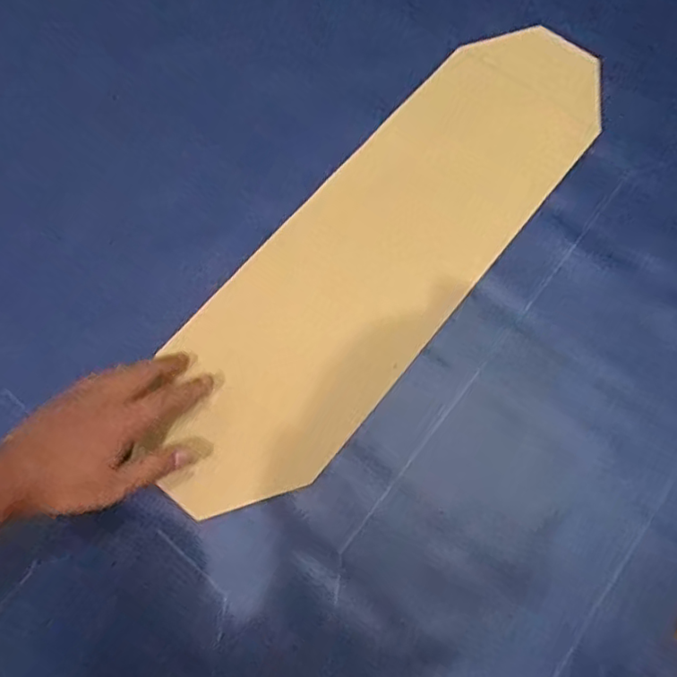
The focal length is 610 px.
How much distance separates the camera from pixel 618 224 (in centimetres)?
59.2

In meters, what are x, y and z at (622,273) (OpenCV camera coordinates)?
(0.268, -0.061, 0.573)

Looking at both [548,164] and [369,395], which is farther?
[548,164]

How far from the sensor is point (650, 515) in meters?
0.502

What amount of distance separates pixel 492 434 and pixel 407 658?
191 mm

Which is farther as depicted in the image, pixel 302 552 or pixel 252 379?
pixel 252 379

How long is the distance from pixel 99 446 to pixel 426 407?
0.267m

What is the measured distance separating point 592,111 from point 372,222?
0.873 ft

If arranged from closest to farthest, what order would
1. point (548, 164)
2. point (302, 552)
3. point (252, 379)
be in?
point (302, 552) < point (252, 379) < point (548, 164)

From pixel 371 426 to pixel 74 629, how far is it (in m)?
0.281

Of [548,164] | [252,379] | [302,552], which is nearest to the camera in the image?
[302,552]

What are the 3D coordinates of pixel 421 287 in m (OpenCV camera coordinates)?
(0.078, -0.048, 0.573)

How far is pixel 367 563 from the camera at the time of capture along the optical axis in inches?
19.31

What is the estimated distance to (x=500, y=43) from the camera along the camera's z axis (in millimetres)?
682

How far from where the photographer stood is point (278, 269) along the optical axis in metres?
0.578

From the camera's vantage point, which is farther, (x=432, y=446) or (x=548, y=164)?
(x=548, y=164)

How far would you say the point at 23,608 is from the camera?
1.548 feet

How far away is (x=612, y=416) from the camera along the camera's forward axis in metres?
0.523

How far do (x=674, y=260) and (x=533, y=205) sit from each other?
0.140m

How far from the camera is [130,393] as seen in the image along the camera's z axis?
470 mm

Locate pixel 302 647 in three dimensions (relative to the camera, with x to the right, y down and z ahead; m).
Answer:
(-0.028, 0.239, 0.471)

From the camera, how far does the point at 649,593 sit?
19.05 inches

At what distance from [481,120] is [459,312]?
227 mm
